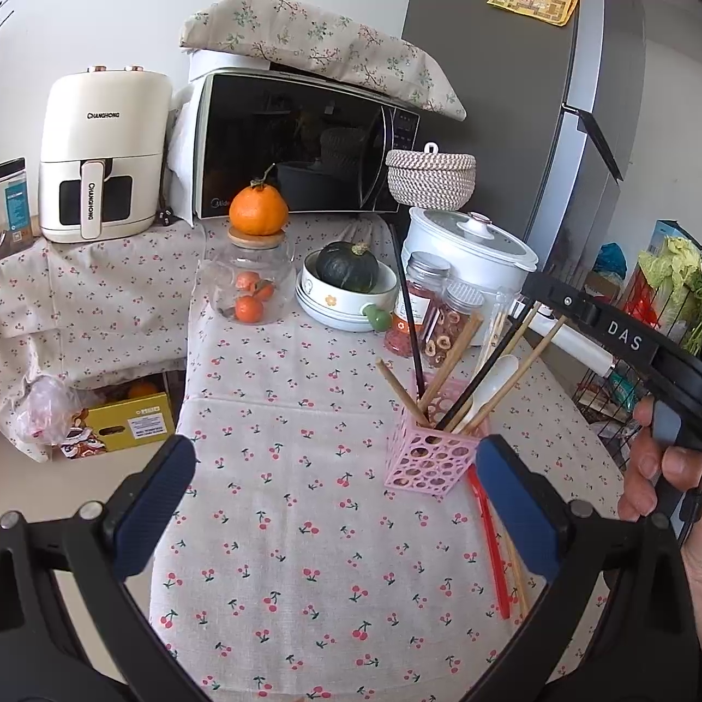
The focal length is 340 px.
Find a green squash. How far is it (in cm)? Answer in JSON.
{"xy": [344, 264], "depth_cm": 48.2}
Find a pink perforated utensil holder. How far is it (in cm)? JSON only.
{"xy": [426, 459], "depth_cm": 28.2}
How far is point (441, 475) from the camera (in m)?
0.292
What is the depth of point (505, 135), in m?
0.596
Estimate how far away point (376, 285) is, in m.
0.529
